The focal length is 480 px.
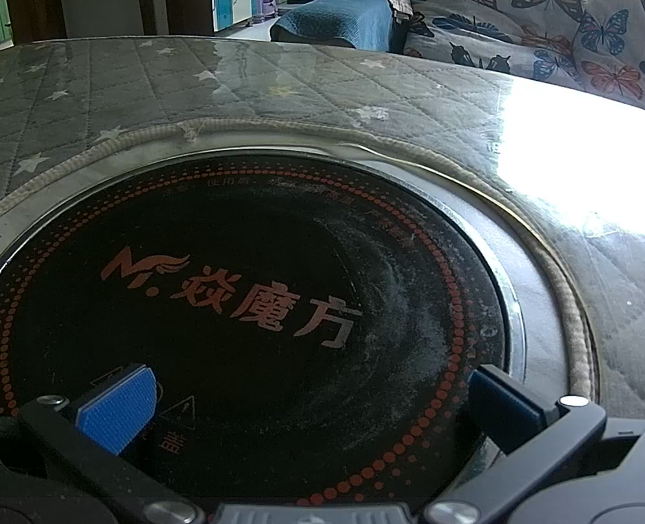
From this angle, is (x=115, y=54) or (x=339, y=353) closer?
(x=339, y=353)

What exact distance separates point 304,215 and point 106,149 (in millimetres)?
143

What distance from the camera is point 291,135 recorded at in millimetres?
295

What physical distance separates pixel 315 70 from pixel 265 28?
3130mm

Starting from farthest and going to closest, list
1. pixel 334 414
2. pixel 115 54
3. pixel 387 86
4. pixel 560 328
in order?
pixel 115 54
pixel 387 86
pixel 560 328
pixel 334 414

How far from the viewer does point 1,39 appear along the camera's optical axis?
2.94 m

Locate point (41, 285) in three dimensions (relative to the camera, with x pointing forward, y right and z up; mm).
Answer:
(190, -127, -11)

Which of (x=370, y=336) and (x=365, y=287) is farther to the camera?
(x=365, y=287)

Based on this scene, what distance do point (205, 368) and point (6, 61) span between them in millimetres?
581

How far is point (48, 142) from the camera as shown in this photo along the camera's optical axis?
297 millimetres

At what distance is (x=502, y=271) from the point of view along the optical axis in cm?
19.8

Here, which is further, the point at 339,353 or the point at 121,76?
the point at 121,76

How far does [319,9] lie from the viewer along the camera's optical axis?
3.786ft

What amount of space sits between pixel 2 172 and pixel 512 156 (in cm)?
33.7

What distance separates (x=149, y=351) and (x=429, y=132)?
224 mm

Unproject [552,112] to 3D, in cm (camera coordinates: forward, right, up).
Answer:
(34.6, 18.8, 12.2)

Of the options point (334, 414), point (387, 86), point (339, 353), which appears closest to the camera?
point (334, 414)

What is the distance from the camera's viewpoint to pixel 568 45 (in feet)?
4.35

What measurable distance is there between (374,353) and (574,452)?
0.268 feet

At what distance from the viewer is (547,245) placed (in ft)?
0.69

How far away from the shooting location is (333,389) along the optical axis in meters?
0.14

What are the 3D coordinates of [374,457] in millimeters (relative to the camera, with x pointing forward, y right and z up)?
(118, 14, -51)

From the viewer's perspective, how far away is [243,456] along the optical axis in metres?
0.12
